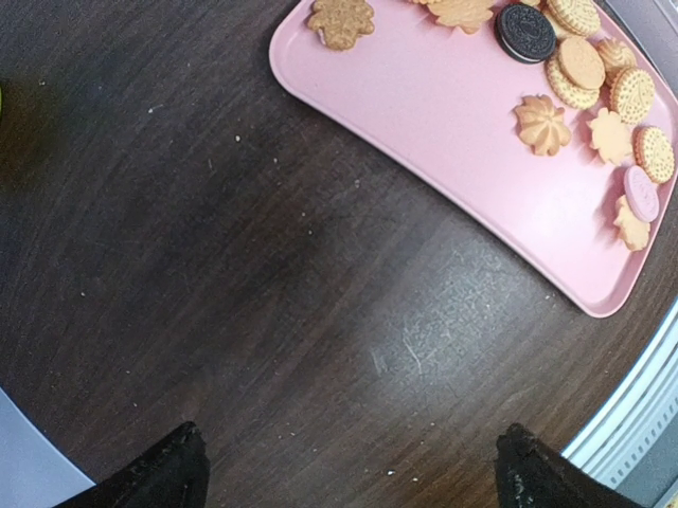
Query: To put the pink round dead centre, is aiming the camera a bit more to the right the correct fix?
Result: yes
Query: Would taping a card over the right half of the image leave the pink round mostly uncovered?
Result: no
